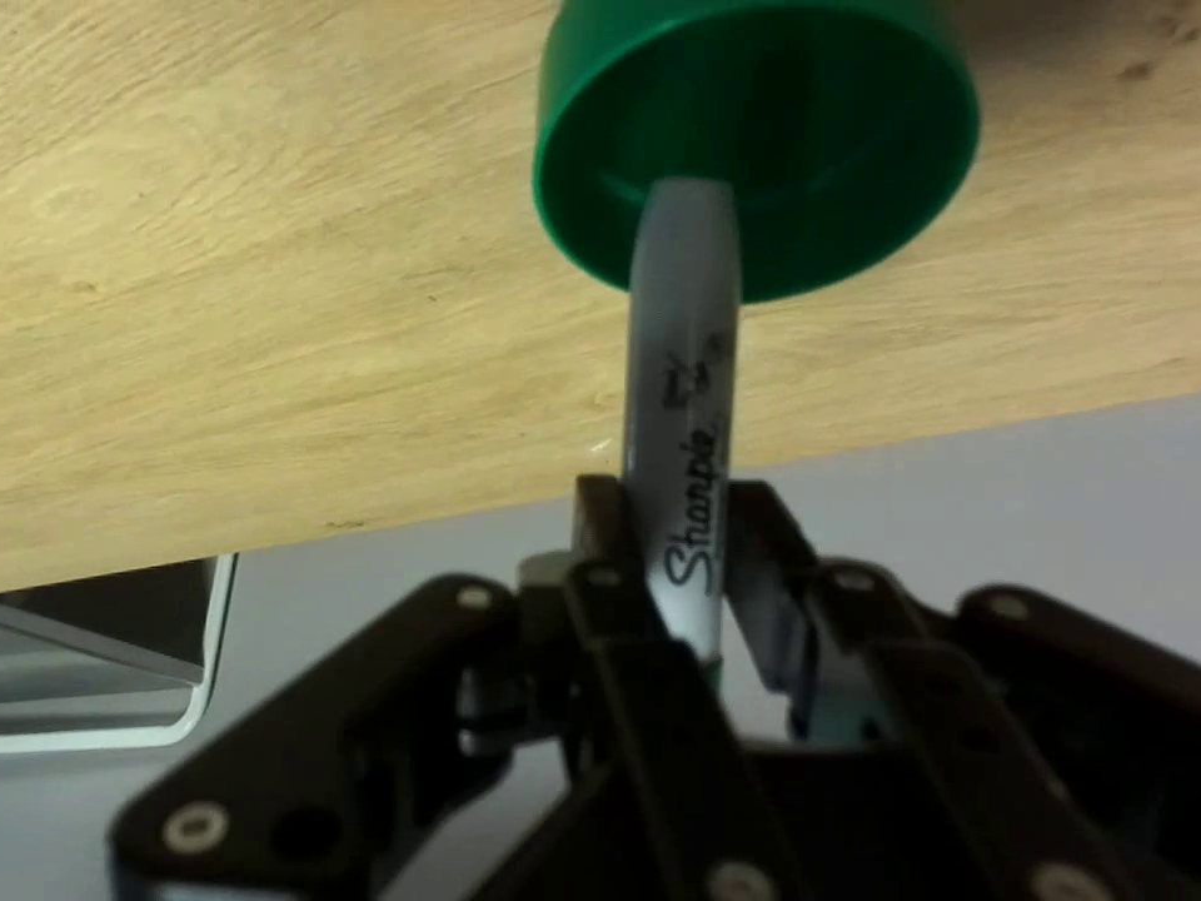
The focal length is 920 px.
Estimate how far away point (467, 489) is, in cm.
52.7
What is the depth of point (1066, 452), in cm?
68.0
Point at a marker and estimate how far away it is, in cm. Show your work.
Position in the image: (687, 242)
Edge pixels: (626, 417), (731, 421)
Size in the image = √((731 - 626)² + (421 - 417)²) = 105 px
Physical size ≈ 1.8 cm
Distance = focal length × physical size / size in the image = 920 × 1.8 / 105 = 15.8 cm
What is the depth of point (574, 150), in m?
0.17
